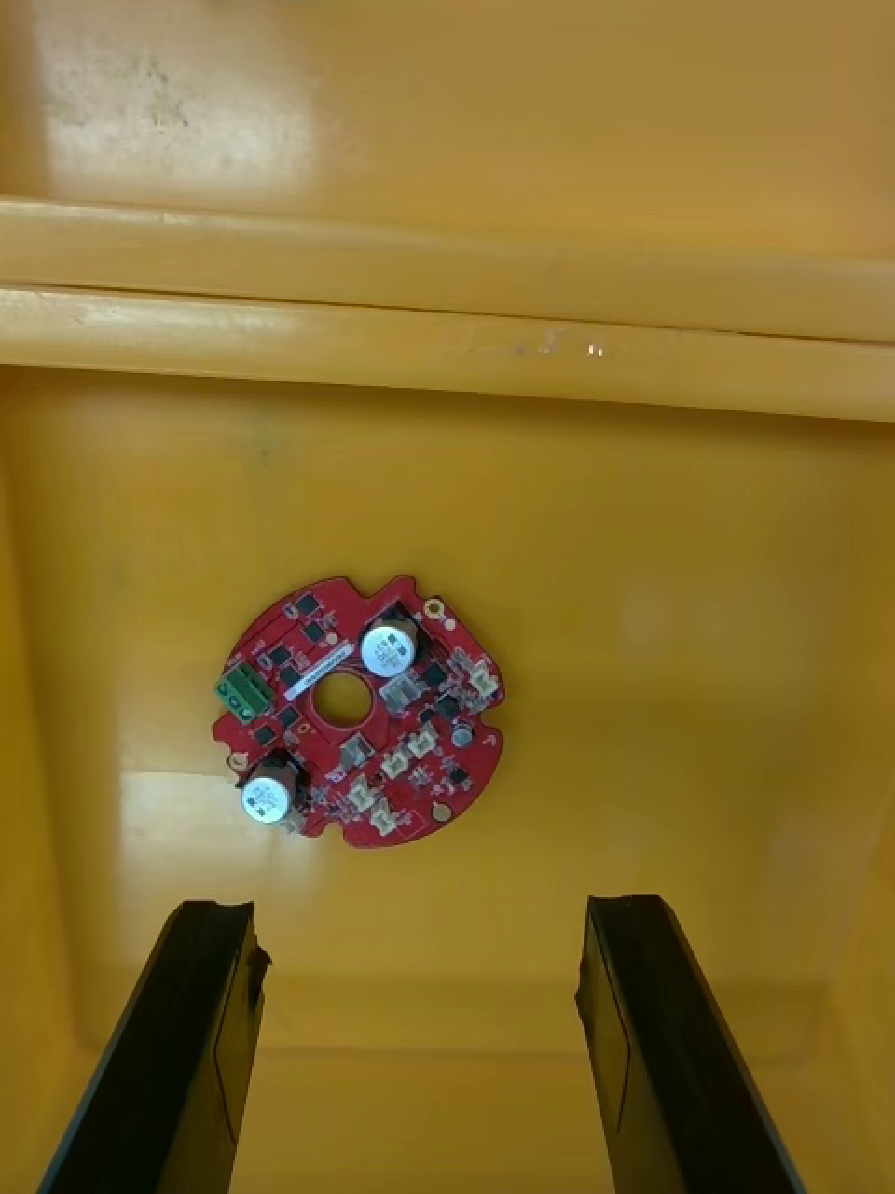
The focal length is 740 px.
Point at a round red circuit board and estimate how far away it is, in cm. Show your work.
Location: (360, 713)
Opposite edges: (228, 711), (483, 711)
Size in the image = 483 - 228 = 255 px
True size ≈ 8.2 cm
Distance from the camera = focal length × true size / size in the image = 740 × 8.2 / 255 = 23.8 cm
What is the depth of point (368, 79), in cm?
18.5
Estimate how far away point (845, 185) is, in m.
0.196
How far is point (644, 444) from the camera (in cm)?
21.8
